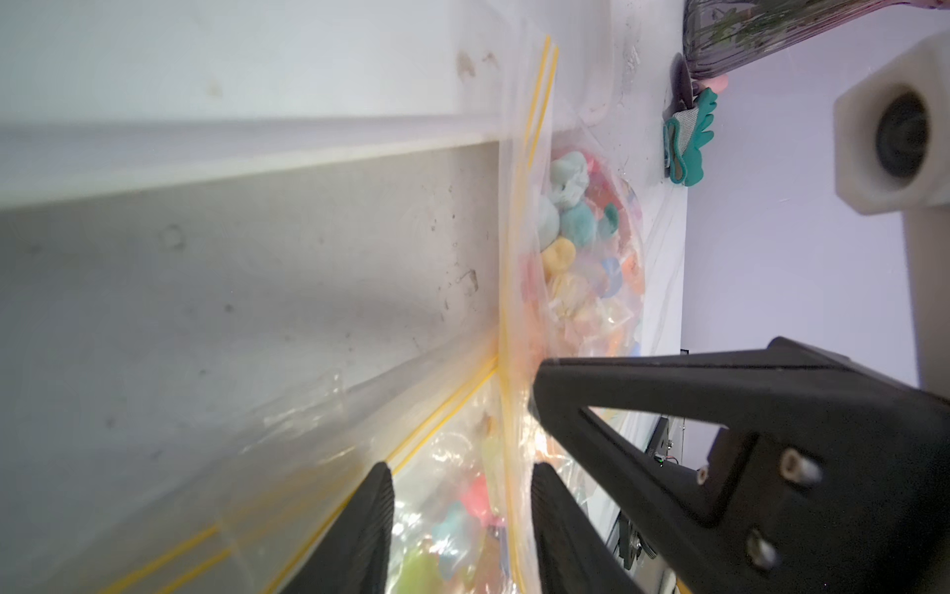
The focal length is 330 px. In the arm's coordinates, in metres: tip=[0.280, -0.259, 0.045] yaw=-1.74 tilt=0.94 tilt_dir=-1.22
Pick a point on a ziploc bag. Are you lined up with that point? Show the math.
Ziploc bag: at (229, 535)
Spot straight below the gripper: (408, 451)
Gap right in the image ~ -0.051 m
Gap up in the image ~ 0.002 m
Image right, in the arm's axes = (cos(yaw), sin(yaw)) = (cos(-1.74), sin(-1.74)) = (-0.168, -0.986)
Image up, in the arm's axes = (-sin(yaw), cos(yaw)) = (0.986, -0.168)
Move = gap right * image right + gap up * image up = -0.051 * (-0.168, -0.986) + 0.002 * (0.986, -0.168) = (0.011, 0.050) m
Target = tip + move = (0.280, -0.259) + (0.011, 0.050) = (0.291, -0.209) m
Distance to move = sqrt(0.011**2 + 0.050**2) = 0.051 m
Lined up (within 0.02 m)? 0.051 >= 0.02, so no
